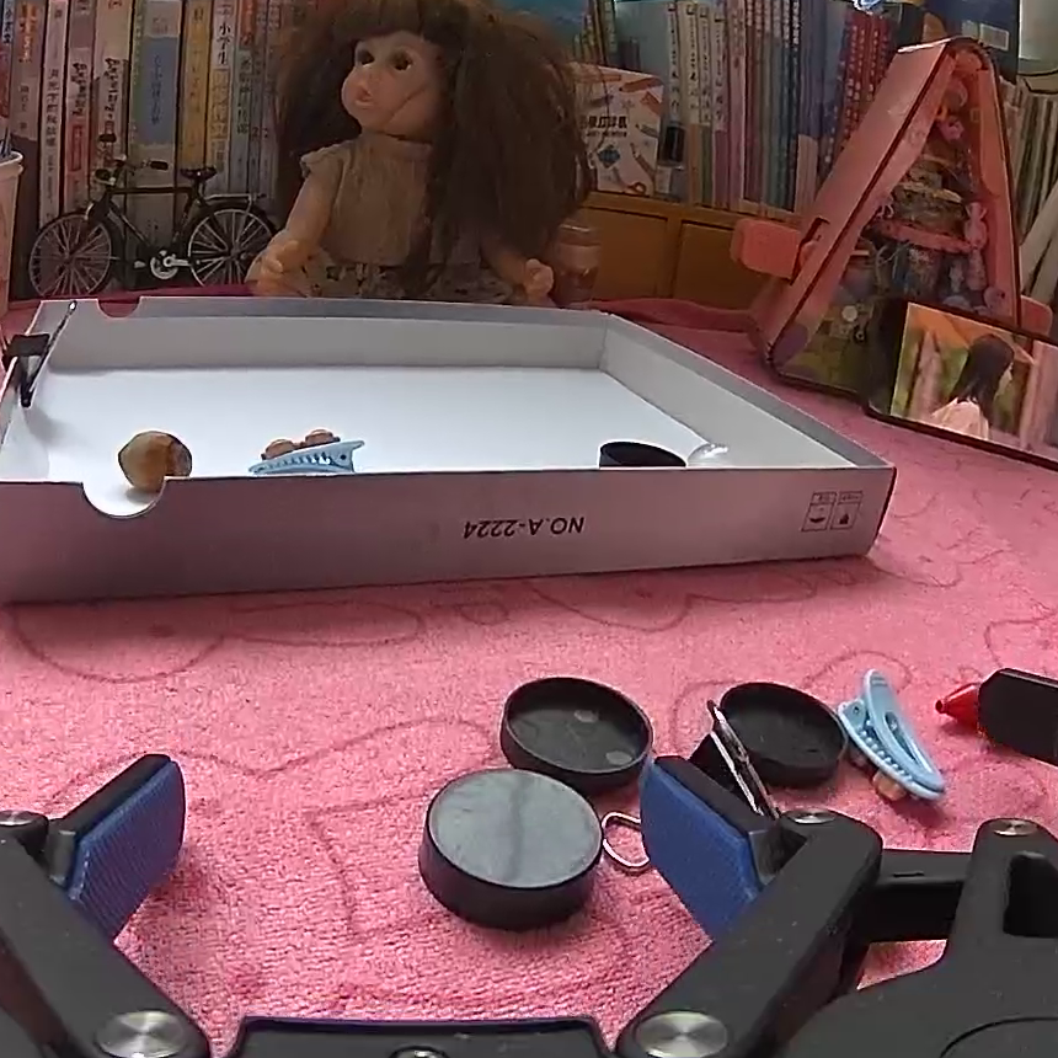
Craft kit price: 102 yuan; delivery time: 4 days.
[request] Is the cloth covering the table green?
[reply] No, it's pink.
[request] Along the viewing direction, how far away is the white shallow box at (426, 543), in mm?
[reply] Estimated at 250 millimetres.
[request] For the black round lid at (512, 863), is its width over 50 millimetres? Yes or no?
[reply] No.
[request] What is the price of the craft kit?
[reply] The craft kit costs 102 yuan.
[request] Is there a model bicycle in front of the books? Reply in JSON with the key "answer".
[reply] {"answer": "yes"}
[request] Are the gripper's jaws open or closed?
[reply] Open
